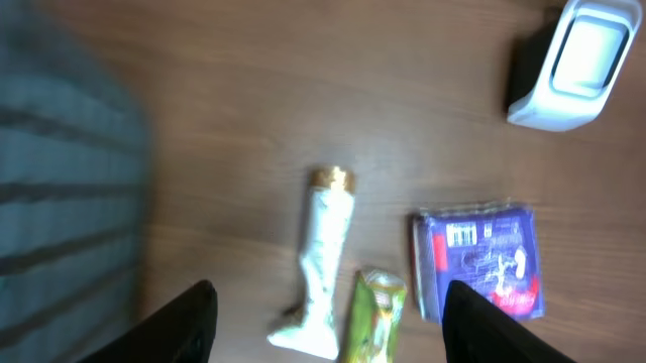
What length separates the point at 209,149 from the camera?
0.381 m

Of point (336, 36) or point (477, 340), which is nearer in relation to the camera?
point (477, 340)

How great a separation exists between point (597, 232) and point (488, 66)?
267 millimetres

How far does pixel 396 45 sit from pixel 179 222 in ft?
1.110

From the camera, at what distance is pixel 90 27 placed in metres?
0.370

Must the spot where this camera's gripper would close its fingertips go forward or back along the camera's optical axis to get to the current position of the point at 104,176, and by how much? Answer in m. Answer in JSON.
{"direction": "forward", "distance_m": 0.191}

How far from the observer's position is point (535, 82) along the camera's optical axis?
0.364 metres

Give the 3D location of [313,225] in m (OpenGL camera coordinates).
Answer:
(-0.012, -0.046, -0.356)

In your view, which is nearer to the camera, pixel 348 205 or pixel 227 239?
pixel 348 205

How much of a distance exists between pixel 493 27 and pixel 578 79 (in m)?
0.125

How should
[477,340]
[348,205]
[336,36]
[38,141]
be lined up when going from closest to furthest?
[477,340] → [38,141] → [348,205] → [336,36]

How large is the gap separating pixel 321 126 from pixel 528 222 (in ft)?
0.855

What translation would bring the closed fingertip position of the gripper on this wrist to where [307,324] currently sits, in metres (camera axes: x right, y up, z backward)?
(-0.016, -0.112, -0.242)

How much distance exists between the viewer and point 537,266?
14.34 inches

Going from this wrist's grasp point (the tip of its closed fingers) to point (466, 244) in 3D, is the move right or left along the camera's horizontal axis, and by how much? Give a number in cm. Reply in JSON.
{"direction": "right", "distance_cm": 15.5}

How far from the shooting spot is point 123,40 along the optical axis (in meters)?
0.374

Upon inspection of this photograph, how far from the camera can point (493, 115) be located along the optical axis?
422mm

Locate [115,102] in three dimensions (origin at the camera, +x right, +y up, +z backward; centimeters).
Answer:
(-20.3, 7.8, -31.6)

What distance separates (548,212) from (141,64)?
1.764 feet

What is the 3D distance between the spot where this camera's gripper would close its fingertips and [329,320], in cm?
27.6

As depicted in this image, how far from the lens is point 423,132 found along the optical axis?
1.347ft

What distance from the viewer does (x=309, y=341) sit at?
34.7 cm

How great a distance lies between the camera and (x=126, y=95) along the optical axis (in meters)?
0.365

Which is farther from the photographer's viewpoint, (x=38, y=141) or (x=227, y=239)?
(x=227, y=239)

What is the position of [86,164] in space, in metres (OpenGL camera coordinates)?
(-0.189, 0.014, -0.258)

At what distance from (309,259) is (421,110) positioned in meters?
0.229

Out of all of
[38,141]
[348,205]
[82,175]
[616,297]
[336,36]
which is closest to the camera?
[38,141]
